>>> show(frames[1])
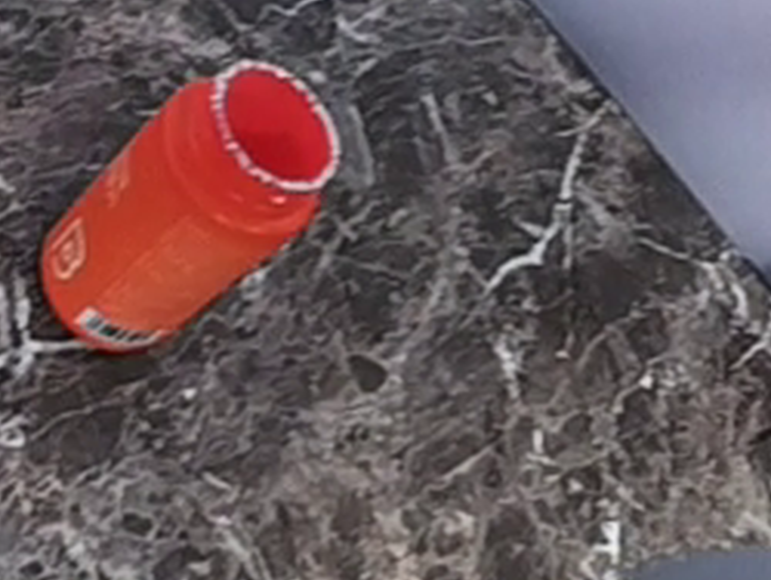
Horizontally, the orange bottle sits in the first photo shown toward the left.
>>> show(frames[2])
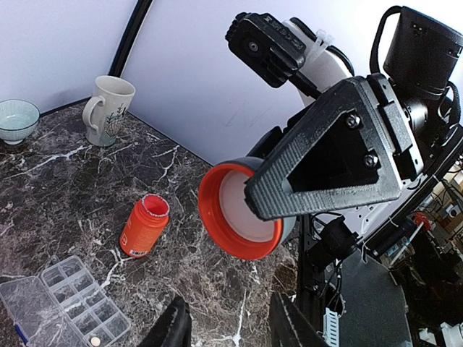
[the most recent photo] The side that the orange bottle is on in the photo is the left.
